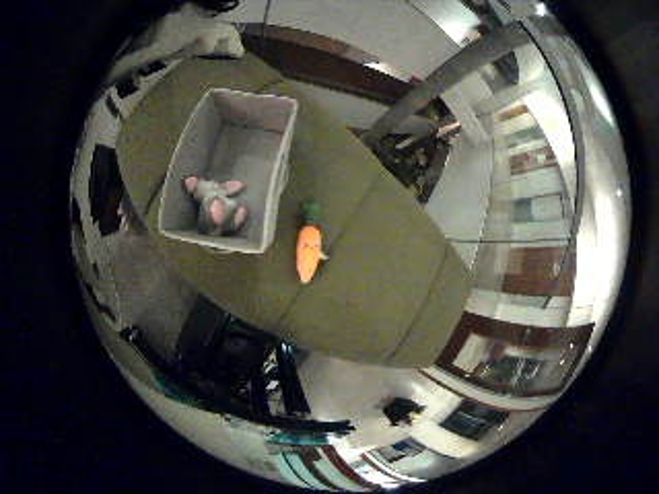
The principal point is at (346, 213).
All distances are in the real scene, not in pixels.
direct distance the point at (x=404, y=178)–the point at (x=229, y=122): 532.6 centimetres.
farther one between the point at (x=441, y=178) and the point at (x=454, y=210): The point at (x=441, y=178).
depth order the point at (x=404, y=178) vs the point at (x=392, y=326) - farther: The point at (x=404, y=178).
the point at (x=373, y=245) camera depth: 54.2 centimetres.
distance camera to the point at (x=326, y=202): 48.5 centimetres.
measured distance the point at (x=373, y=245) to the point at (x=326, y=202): 22.9 centimetres.
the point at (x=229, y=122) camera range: 34.5 centimetres.
